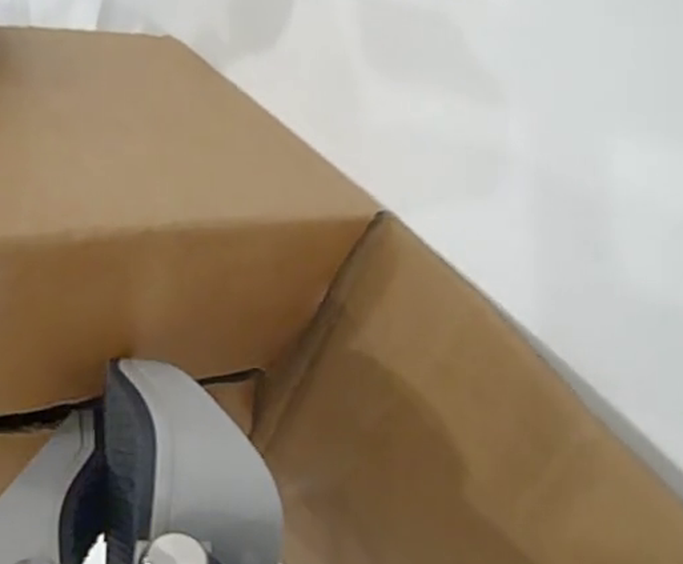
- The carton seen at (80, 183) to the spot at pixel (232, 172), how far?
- About 0.027 m
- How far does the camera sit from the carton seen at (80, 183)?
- About 0.095 m
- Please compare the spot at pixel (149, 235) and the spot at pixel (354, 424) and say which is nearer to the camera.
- The spot at pixel (149, 235)
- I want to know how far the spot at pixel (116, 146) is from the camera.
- About 0.106 m
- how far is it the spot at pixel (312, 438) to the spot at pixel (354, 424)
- About 0.012 m
